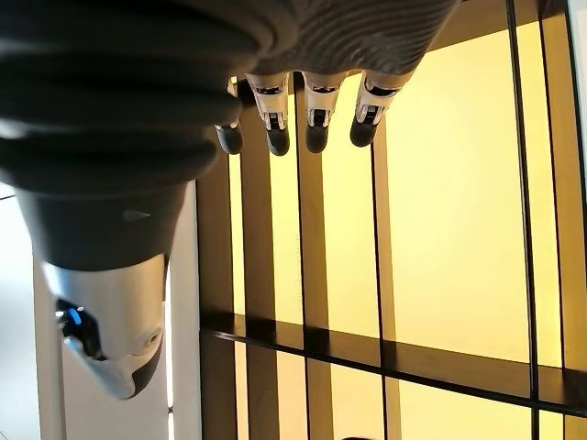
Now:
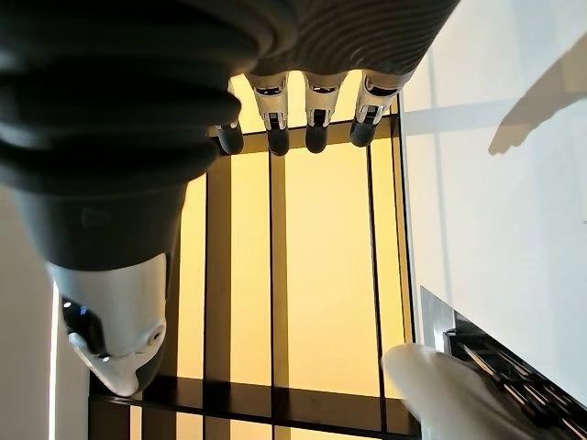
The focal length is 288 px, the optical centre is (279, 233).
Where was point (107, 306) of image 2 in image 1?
on the gripper
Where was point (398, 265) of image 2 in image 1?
[559, 195]
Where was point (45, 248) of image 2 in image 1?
on the gripper
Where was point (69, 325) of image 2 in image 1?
on the gripper
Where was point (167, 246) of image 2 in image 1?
on the gripper
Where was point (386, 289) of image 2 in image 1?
[538, 228]
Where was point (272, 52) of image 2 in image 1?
on the gripper
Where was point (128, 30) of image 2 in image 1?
on the gripper
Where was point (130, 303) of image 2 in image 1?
on the gripper
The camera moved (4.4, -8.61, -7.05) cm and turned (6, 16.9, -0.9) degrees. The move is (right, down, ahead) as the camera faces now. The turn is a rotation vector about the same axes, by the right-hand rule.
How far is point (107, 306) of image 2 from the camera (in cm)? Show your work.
Same point in image 1: it moves with the camera, so can't triangulate
Depth: about 6.5 cm
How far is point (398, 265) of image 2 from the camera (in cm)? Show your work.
Same point in image 1: (559, 195)
Lens distortion: small
Without the rotation = (559, 195) rotated by (-6, -16.9, 0.9) degrees = (427, 233)
Disparity in y = 233 - 265 = -32 px
Pixels from centre = 233 - 233 = 0 px
Depth = (focal length * move down - pixels from centre * move ahead) / disparity = (288 * (-8.61) - 0 * (-7.05)) / (-32) = (-2479.68 - 0) / (-32) = -2479.68 / (-32) = 77.5 cm
